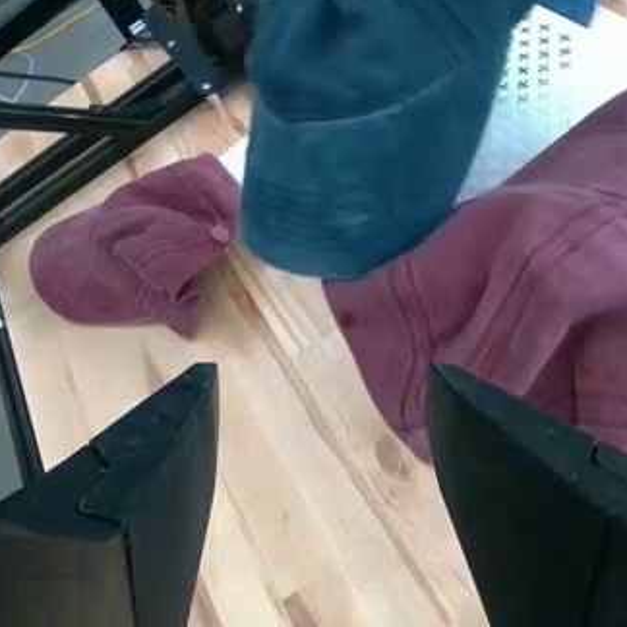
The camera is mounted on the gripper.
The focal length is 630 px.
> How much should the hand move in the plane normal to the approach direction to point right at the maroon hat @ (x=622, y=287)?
right 4.6 inches / down 1.0 inches
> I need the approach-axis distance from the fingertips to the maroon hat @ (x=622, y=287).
4.4 inches
